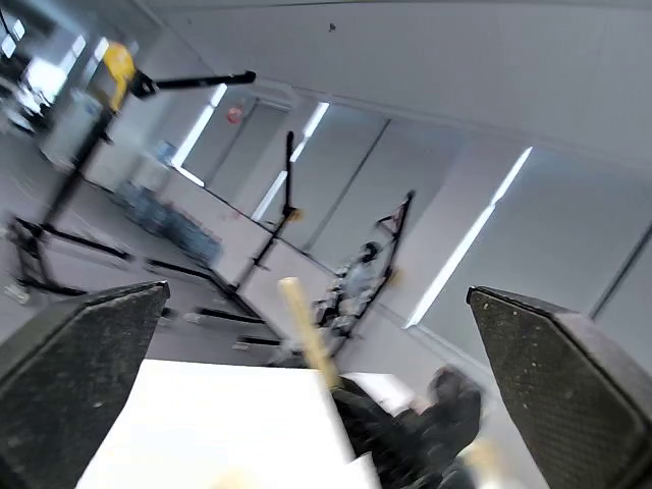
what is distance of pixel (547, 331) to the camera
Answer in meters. approx. 0.06 m
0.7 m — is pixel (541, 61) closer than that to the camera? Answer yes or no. no
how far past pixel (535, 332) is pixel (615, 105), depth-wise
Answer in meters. approx. 1.61 m
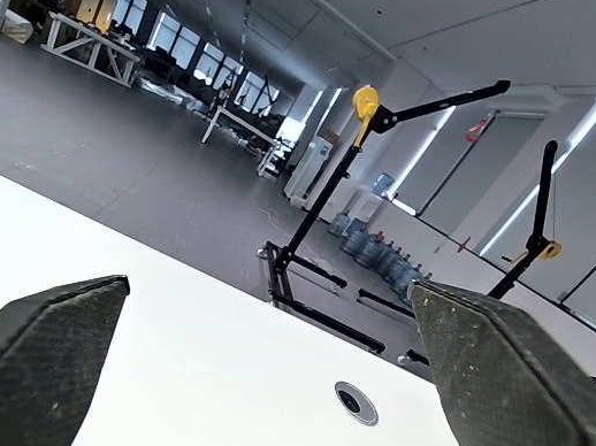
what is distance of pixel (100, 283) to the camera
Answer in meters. approx. 0.08 m
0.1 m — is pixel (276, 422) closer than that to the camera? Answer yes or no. no
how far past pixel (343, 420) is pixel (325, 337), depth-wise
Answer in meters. approx. 0.14 m
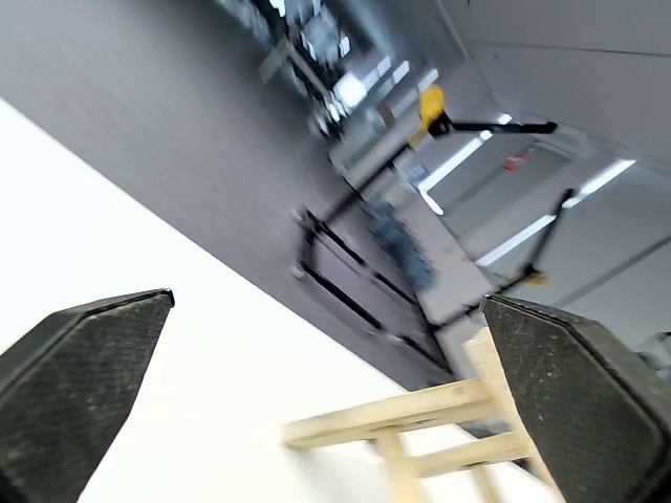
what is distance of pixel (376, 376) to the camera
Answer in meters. approx. 0.56 m
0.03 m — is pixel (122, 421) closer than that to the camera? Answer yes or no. no
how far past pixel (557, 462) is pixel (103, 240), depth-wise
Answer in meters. approx. 0.27 m
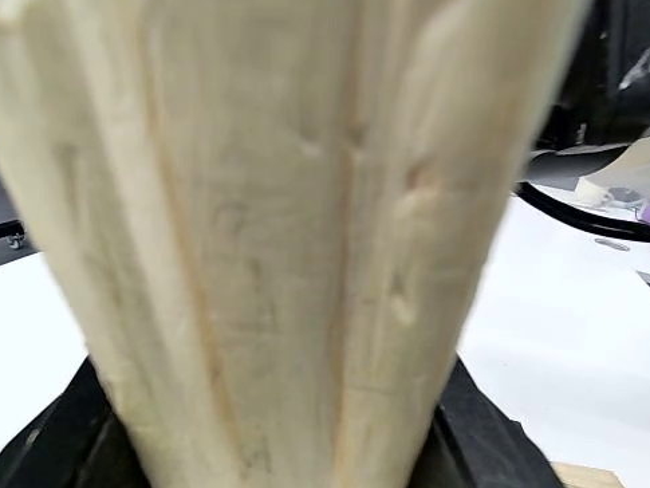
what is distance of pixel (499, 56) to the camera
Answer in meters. approx. 0.04 m
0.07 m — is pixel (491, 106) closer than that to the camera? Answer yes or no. yes
